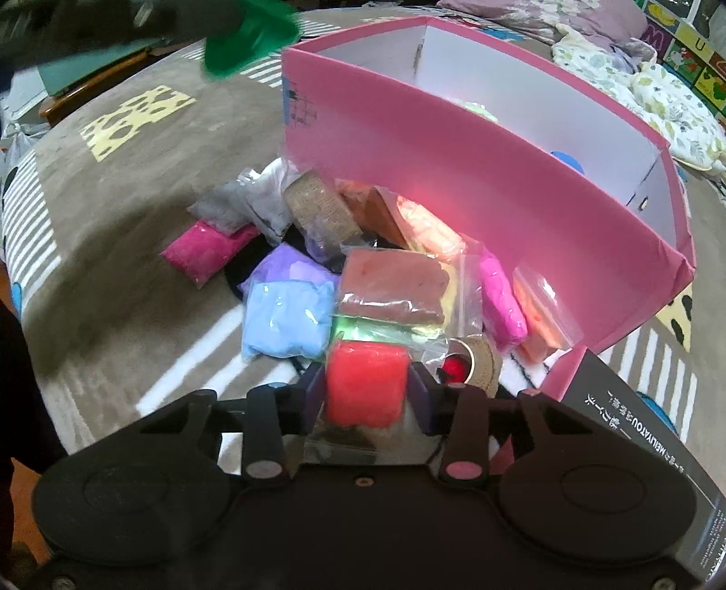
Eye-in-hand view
Please report the distance between the lens and the red clay packet at x=365, y=381. Answer: 12.8 cm
